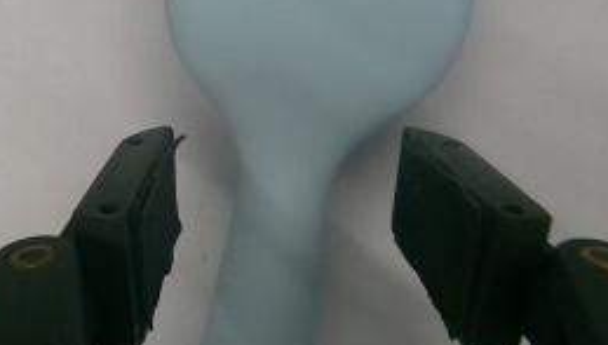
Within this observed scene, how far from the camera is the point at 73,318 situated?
5.5cm

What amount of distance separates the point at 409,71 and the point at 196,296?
0.08 metres

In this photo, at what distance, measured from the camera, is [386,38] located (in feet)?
0.32

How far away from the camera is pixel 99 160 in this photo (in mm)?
139

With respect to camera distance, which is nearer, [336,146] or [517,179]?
[336,146]

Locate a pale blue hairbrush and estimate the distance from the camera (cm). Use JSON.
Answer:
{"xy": [301, 73], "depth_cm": 9.7}

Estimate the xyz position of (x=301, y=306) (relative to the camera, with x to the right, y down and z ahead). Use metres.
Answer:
(-0.001, 0.027, 0.105)

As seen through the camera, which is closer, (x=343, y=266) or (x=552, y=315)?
(x=552, y=315)

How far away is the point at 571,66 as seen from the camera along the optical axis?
0.498ft

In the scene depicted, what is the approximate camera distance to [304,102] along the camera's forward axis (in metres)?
0.10

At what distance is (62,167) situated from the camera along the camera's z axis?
5.44 inches

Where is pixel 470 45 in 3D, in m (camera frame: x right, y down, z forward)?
(0.047, -0.037, 0.152)

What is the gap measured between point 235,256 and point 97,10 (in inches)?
3.69

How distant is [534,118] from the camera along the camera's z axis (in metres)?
0.15

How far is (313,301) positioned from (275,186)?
26 millimetres

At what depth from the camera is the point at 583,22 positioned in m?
0.15

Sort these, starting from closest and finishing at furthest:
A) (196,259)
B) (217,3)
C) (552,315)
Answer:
(552,315)
(217,3)
(196,259)

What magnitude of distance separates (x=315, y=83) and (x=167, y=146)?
0.100 ft
